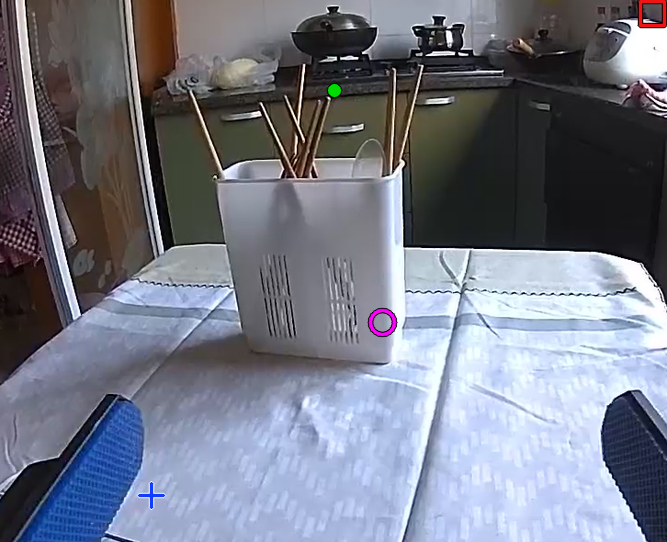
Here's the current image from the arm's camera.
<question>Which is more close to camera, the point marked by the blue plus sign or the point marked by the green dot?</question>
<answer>the point marked by the blue plus sign</answer>
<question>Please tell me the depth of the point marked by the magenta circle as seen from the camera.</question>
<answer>about 439 mm</answer>
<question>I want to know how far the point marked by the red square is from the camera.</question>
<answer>about 1660 mm</answer>
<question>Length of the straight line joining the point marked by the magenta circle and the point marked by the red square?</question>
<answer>about 1914 mm</answer>
